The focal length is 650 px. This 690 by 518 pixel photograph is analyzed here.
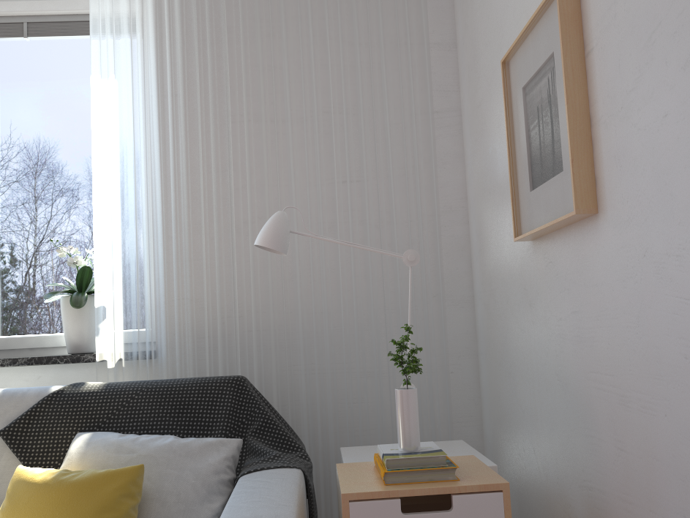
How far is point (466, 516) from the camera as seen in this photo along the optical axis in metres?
1.32

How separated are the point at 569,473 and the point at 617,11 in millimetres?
1071

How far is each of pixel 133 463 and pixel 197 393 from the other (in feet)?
1.12

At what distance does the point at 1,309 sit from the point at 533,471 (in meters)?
2.14

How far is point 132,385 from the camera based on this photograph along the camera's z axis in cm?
208

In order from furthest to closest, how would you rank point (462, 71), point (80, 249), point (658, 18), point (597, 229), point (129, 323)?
point (80, 249) → point (462, 71) → point (129, 323) → point (597, 229) → point (658, 18)

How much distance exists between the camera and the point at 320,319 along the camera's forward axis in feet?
7.77

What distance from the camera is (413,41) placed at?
2520 mm

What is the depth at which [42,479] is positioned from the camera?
5.34 ft

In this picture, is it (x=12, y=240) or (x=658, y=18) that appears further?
(x=12, y=240)

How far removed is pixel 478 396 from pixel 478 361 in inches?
5.3

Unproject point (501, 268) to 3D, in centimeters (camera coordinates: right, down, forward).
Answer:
(51, 3, 211)

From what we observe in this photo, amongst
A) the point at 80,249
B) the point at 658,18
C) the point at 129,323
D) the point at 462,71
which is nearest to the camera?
the point at 658,18

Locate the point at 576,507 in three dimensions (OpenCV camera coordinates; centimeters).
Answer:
(57, 61, 157)

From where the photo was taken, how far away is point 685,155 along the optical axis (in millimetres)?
1067

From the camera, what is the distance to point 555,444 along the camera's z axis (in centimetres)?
170

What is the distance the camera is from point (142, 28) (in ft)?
8.11

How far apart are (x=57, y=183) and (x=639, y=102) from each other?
230cm

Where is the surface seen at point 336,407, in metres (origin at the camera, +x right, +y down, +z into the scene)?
(-0.03, 0.54, 2.33)

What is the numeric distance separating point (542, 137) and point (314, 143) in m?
1.04

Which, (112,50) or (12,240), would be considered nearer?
(112,50)

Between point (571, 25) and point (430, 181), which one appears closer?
point (571, 25)

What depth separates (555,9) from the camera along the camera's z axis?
1.47 meters
